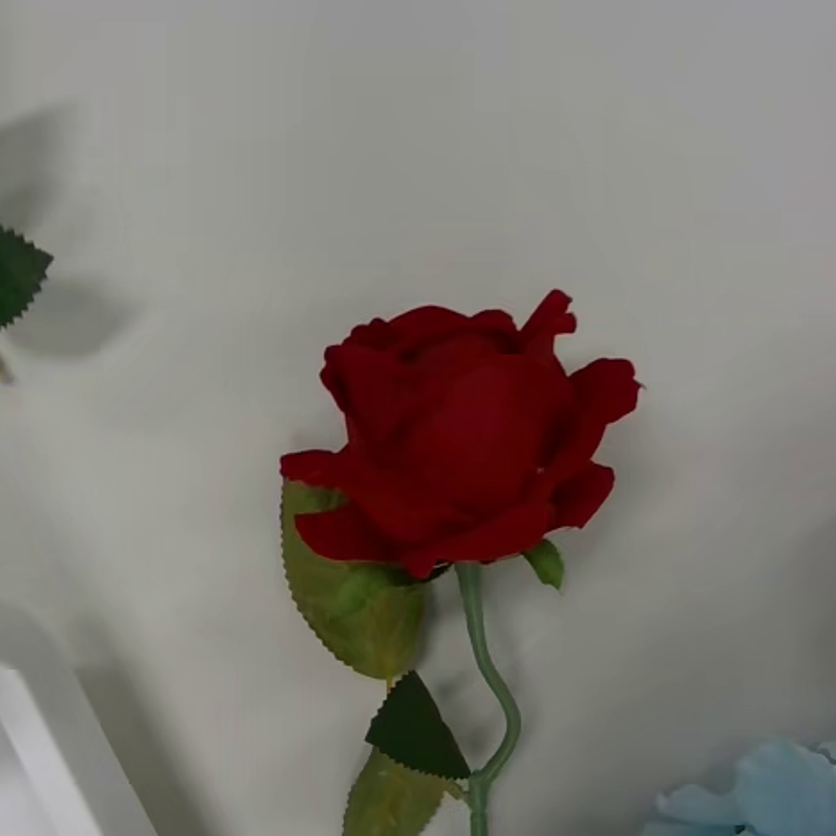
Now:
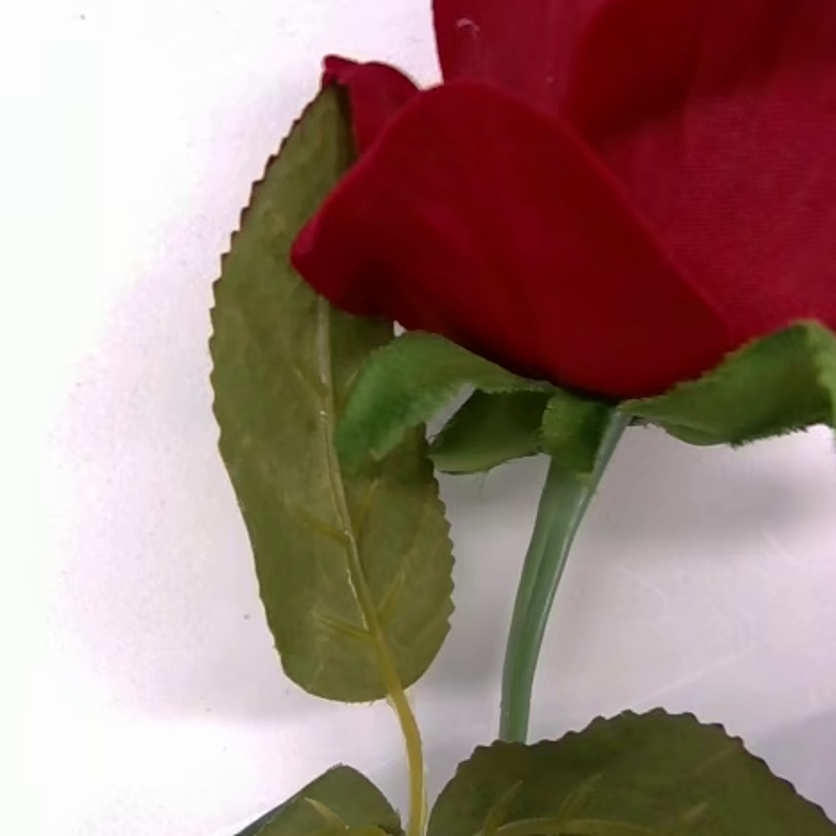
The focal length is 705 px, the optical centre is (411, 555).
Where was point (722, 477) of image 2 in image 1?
[705, 380]
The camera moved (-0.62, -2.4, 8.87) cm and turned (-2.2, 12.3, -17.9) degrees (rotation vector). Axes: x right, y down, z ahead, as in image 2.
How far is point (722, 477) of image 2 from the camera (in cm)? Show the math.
Same point in image 1: (705, 380)
Lens distortion: small
Corrected for the turn = (705, 380) rotated by (2.2, -12.3, 17.9) degrees = (583, 435)
Disparity in x = 583 − 722 = -139 px
Pixels from centre = 583 − 411 = 172 px
Depth = (focal length × move right − pixels from centre × move ahead) ÷ disparity = (705 × (-0.62) − 172 × 8.87) ÷ (-139) = (-437.1 − 1525.64) ÷ (-139) = -1962.74 ÷ (-139) = 14.1 cm
